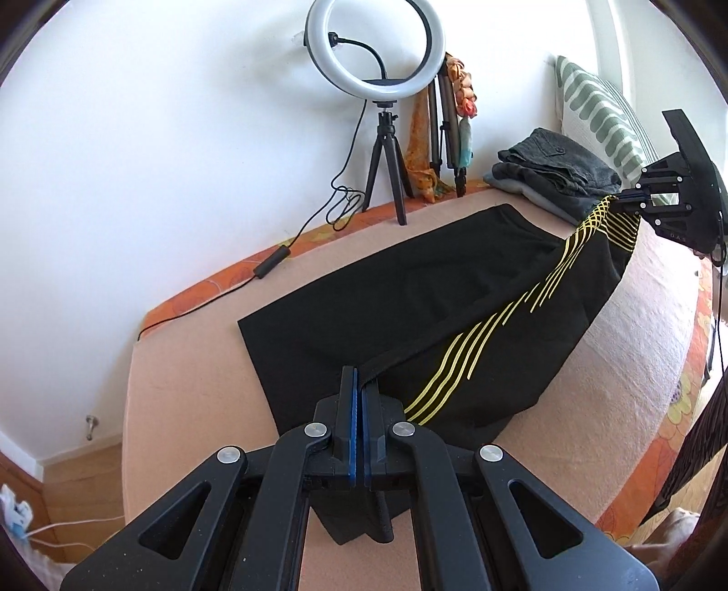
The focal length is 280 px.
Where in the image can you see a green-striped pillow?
(596, 113)

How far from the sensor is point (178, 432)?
246 mm

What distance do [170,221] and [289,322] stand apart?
1.004 ft

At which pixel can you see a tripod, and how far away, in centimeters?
(387, 142), 43.2 centimeters

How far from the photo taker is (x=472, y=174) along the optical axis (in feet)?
2.021

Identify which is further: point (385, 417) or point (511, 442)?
point (511, 442)

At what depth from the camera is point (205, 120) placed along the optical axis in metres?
0.334

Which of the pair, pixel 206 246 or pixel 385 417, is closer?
pixel 385 417

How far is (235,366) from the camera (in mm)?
308

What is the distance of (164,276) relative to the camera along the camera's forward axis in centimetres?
44.8

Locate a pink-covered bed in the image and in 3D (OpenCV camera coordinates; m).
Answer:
[181,387], at (-0.225, 0.109, 0.296)

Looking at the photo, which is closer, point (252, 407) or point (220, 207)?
point (252, 407)

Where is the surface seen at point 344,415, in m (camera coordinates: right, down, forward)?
(-0.004, 0.037, 0.086)

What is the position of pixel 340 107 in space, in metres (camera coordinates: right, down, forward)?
(-0.031, -0.349, 0.416)

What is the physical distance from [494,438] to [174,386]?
1.203 feet

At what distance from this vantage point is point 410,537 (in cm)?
14.6

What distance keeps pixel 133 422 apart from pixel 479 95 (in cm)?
91.6

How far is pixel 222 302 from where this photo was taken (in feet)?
1.352

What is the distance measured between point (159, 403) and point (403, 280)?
361mm

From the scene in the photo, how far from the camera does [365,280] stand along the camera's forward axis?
36.7 cm
